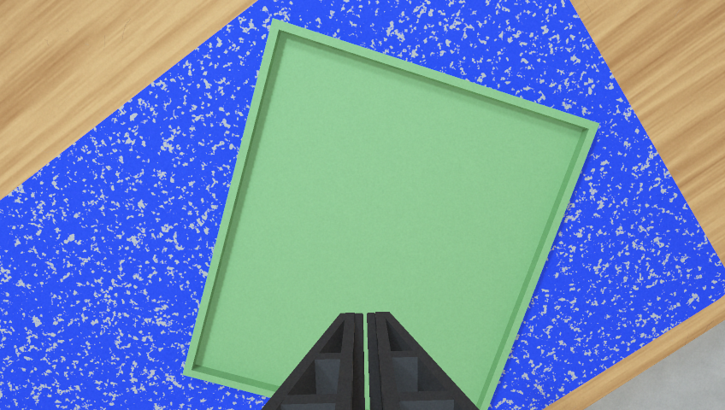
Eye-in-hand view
Q: How far should you strafe to line up with the surface at [247, 307] in mm? Roughly is fine.
A: 97 mm to the left
Q: How far should you strafe to line up with the tray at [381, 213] in mm? Roughly is fine.
A: 17 mm to the right
Q: How far should you strafe to line up with the surface at [198, 199] in mm? Roughly is fine.
A: 133 mm to the left
Q: How far should you strafe to line up with the surface at [38, 347] in mm? Roughly is fine.
A: 280 mm to the left
Q: Which vertical adjustment, up or down in the camera picture, aims the jaws straight at the surface at [38, 347]?
A: down
Q: How far forward, along the gripper's axis, is the tray from the tips of the jaws in mm? Roughly is fine.
A: 238 mm
